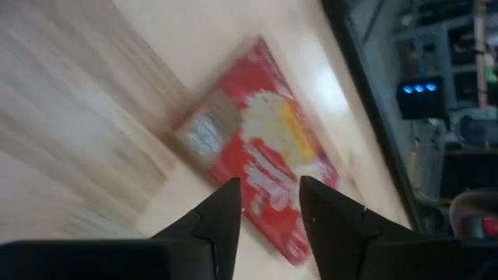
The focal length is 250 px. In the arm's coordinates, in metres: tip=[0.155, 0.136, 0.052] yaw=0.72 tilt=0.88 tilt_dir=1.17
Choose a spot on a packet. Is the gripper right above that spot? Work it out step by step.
Packet: at (268, 187)
Spot straight below the gripper: (185, 172)
Error right in the picture ≈ 0.068 m
Error up in the picture ≈ -0.017 m
Picture right, in the arm's axes = (cos(yaw), sin(yaw)) = (cos(0.72), sin(0.72)) = (0.752, 0.659)
Picture up, in the arm's axes = (-sin(yaw), cos(yaw)) = (-0.659, 0.752)
Move = error right × picture right + error up × picture up = 0.068 × (0.752, 0.659) + (-0.017) × (-0.659, 0.752) = (0.062, 0.032) m
New position = tip + move = (0.155, 0.136) + (0.062, 0.032) = (0.217, 0.168) m
Distance to move = √(0.062² + 0.032²) = 0.070 m
Lined up (within 0.02 m)? 0.070 ≥ 0.02, so no
